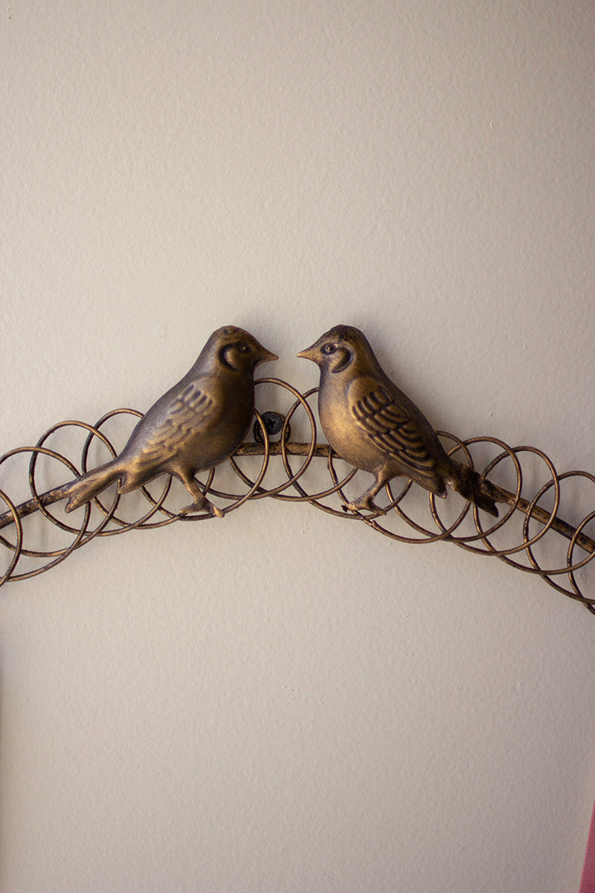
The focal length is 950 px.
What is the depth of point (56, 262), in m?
0.402
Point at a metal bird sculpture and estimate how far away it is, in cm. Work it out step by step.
Location: (188, 424)
Endpoints: (72, 510), (263, 347)
Size in the image = √((263 - 72)² + (510 - 347)²) = 251 px
Real size ≈ 10.0 cm
Depth = focal length × real size / size in the image = 950 × 10.0 / 251 = 37.8 cm
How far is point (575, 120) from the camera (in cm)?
41.4
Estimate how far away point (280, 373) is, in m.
0.412
